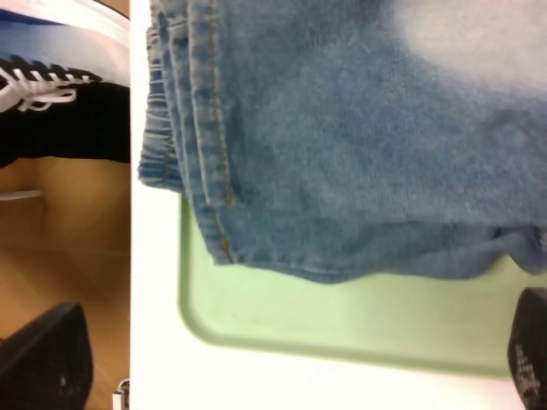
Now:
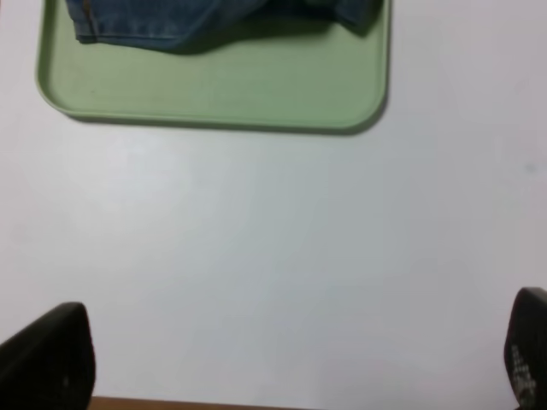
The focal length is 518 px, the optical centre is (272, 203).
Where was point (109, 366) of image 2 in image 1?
out of view
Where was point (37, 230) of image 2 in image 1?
out of view
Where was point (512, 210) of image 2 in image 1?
out of view
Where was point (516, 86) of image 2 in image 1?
out of view
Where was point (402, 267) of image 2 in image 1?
out of view
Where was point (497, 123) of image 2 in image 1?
out of view
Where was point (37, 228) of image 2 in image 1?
out of view
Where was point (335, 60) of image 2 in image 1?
[484, 281]
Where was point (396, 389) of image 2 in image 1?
out of view
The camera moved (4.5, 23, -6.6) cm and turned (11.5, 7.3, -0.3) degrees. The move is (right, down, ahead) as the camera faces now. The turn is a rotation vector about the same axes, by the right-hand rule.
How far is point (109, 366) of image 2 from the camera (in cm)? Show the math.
In image 1: out of view, so can't triangulate
Depth ≈ 39.0 cm
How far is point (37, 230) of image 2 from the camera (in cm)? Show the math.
In image 1: out of view, so can't triangulate
Depth ≈ 40.1 cm
